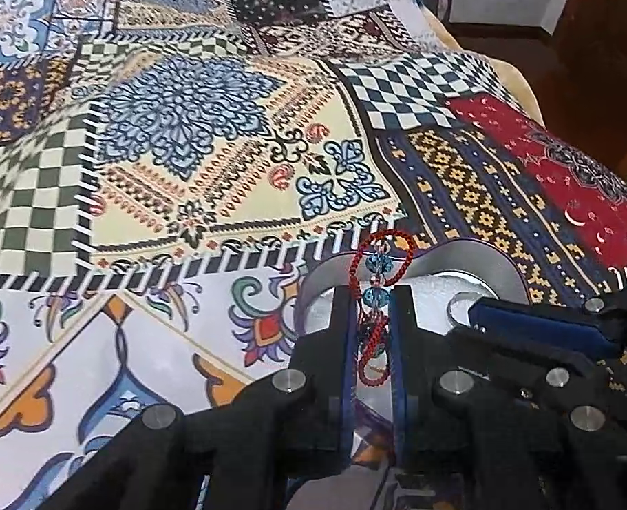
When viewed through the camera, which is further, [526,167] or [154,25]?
[154,25]

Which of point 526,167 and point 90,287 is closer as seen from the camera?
point 90,287

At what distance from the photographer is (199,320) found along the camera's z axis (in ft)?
0.618

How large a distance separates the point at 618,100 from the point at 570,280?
1820mm

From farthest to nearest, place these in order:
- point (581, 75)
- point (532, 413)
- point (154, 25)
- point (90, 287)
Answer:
point (581, 75) → point (154, 25) → point (90, 287) → point (532, 413)

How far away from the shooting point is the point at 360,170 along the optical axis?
0.255m

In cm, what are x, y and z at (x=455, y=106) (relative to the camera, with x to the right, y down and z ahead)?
(11.8, -12.4, 32.7)

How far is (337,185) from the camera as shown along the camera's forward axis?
0.806 feet

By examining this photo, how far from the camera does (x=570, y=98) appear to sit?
1.527 m

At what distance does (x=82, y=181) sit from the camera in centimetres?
21.4

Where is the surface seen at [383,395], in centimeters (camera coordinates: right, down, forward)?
(2.5, 5.4, 15.5)

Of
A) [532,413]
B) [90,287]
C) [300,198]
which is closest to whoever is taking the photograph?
[532,413]

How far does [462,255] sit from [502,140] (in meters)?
0.140

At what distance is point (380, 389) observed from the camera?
0.158 meters

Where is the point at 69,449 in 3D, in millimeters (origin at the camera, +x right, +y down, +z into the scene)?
(-97, 78, 133)

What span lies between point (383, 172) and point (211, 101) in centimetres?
12.0

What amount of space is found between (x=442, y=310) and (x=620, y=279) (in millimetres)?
124

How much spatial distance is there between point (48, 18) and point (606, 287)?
58.5 centimetres

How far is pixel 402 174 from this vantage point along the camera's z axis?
0.823 feet

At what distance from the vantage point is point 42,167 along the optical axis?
0.690 feet

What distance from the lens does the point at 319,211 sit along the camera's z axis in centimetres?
23.3

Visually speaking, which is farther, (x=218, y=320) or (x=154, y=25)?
(x=154, y=25)

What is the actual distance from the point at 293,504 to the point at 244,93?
23.9 centimetres
